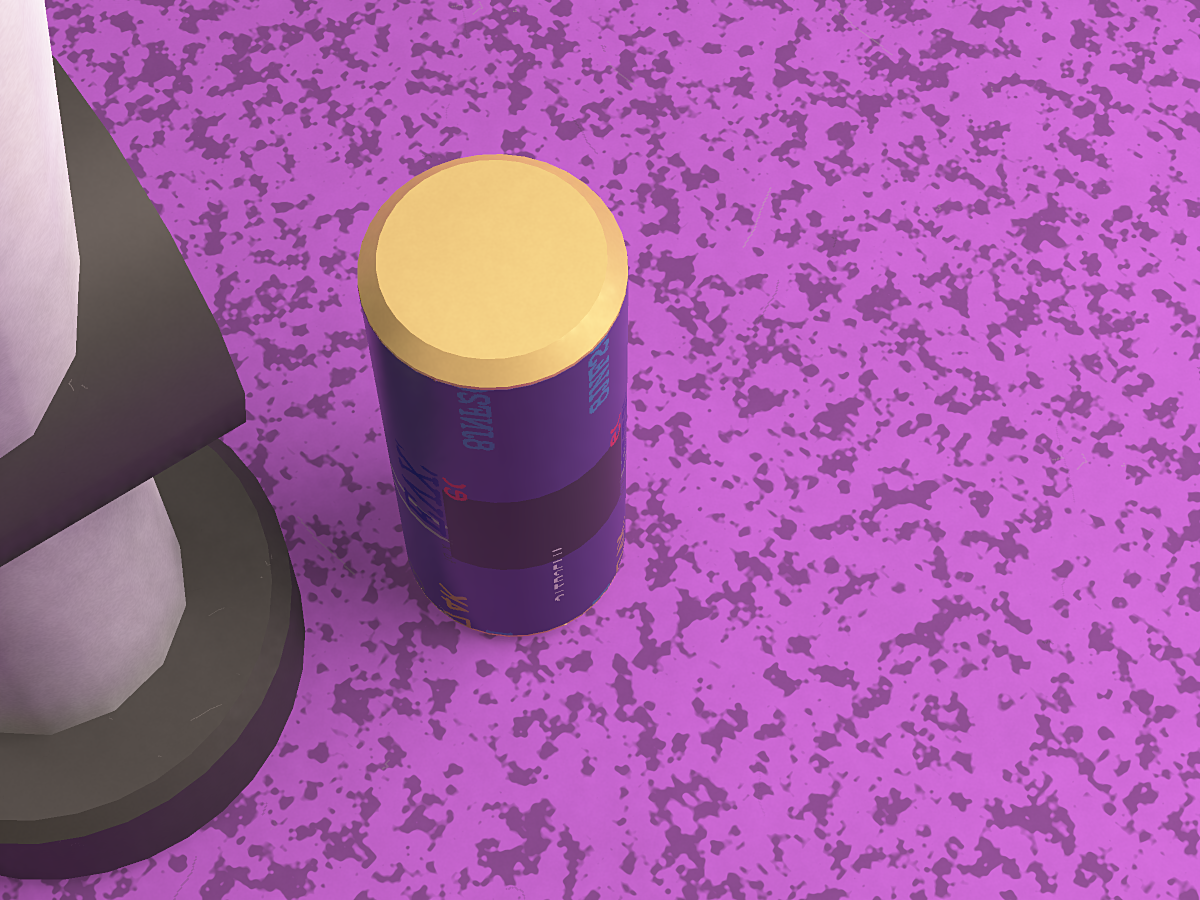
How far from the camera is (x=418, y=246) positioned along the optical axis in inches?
18.46

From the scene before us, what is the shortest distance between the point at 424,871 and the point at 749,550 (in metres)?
0.111

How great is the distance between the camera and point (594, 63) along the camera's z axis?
651 mm

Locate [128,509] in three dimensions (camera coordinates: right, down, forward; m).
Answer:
(-0.095, 0.012, 0.485)

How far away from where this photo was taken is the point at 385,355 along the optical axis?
46.9cm

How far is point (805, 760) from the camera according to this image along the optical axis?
0.563 meters

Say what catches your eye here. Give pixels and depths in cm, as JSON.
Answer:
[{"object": "can", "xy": [502, 386], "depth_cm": 46.0}]

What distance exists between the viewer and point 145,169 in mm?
636

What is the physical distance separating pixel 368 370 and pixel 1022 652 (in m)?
0.176

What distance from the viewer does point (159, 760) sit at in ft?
1.727

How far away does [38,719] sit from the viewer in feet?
1.707

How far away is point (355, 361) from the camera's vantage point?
2.002 ft

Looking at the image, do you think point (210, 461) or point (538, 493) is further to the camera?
point (210, 461)

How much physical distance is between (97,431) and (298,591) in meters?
0.156

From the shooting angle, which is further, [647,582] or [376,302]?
[647,582]

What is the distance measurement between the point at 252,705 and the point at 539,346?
0.126 metres

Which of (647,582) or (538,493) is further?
(647,582)

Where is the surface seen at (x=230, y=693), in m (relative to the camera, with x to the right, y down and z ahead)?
(-0.082, 0.054, 0.533)
